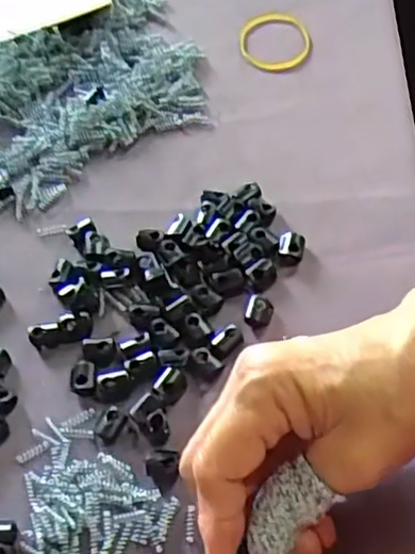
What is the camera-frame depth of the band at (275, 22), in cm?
41.5
